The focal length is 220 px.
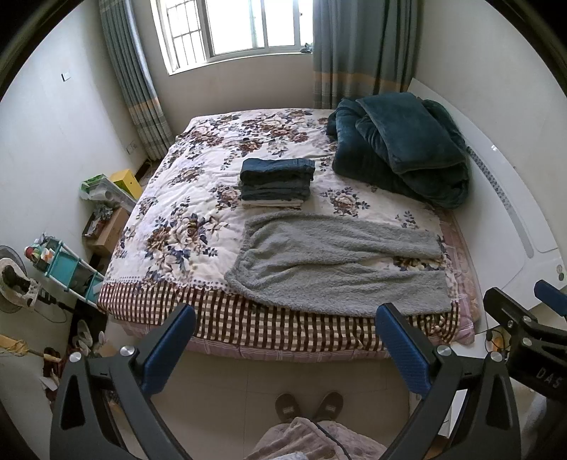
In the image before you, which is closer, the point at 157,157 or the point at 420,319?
the point at 420,319

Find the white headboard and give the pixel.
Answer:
(514, 219)

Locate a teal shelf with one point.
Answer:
(67, 269)

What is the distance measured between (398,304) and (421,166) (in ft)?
1.992

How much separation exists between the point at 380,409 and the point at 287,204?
3.956 feet

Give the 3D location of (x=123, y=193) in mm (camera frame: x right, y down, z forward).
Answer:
(-1391, -409, 1468)

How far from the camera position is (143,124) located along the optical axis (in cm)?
169.4

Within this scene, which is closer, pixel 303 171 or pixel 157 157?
pixel 303 171

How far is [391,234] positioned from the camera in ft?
2.868

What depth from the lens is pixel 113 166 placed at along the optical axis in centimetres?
157.7

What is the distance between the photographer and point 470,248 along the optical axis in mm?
816

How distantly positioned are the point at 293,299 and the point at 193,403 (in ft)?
2.954

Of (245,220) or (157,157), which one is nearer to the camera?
(245,220)

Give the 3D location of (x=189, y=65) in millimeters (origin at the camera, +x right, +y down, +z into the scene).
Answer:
(-939, -1712, 1456)

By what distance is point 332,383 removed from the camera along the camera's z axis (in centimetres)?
94.2

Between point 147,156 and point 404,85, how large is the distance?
2818 mm

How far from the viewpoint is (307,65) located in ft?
4.610

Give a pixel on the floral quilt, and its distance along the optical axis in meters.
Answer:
[184,219], 0.978 meters

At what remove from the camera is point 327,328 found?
68.0 centimetres

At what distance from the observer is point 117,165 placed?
5.366 feet
